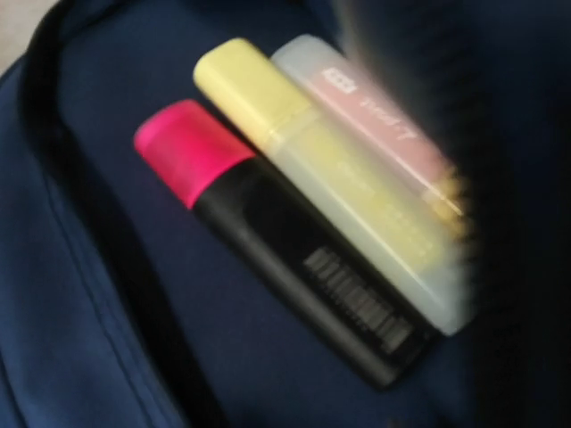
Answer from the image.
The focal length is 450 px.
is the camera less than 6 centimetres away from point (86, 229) no
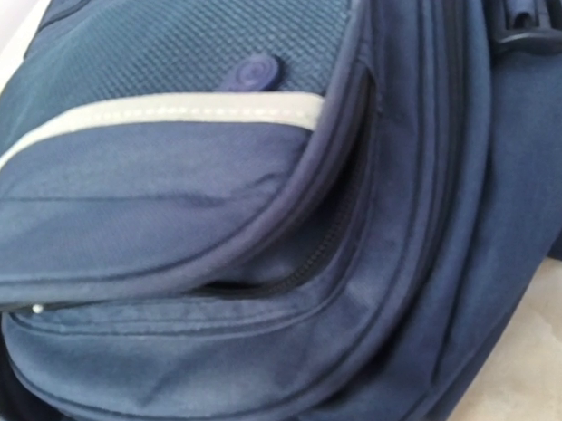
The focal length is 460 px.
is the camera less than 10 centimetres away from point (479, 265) no
